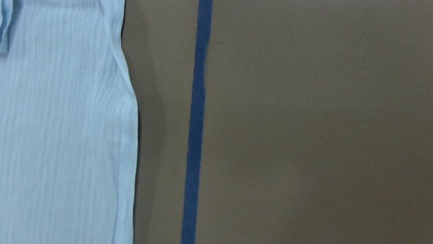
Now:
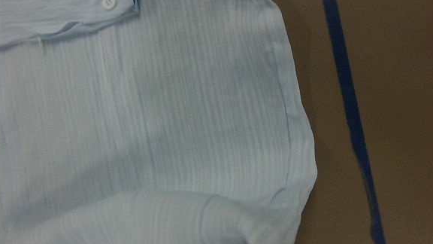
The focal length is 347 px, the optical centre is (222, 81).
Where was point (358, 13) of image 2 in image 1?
[220, 129]
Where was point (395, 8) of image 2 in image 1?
[257, 136]
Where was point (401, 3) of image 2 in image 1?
[263, 132]
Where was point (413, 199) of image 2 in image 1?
out of view
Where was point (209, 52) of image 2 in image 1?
[62, 119]
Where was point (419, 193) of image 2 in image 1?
out of view
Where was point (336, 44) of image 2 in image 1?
[189, 153]
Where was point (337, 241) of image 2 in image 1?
out of view
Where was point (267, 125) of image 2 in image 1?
[96, 217]
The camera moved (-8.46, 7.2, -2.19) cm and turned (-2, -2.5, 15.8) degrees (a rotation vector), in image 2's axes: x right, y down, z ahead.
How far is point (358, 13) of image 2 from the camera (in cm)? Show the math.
Same point in image 1: (220, 129)
Lens distortion: small
Corrected for the turn = (220, 129) rotated by (2, 2.5, -15.8) degrees = (246, 114)
Parallax in x = 246 − 358 = -112 px
Pixels from centre = 246 − 222 = 24 px
Depth = (focal length × move right − pixels from centre × move ahead) / parallax = (347 × (-8.46) − 24 × (-2.19)) / (-112) = (-2935.62 − (-52.56)) / (-112) = -2883.06 / (-112) = 25.7 cm
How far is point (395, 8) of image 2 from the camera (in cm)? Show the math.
Same point in image 1: (257, 136)
Lens distortion: small
Corrected for the turn = (257, 136) rotated by (2, 2.5, -15.8) degrees = (284, 110)
Parallax in x = 284 − 395 = -111 px
Pixels from centre = 284 − 222 = 62 px
Depth = (focal length × move right − pixels from centre × move ahead) / parallax = (347 × (-8.46) − 62 × (-2.19)) / (-111) = (-2935.62 − (-135.78)) / (-111) = -2799.84 / (-111) = 25.2 cm
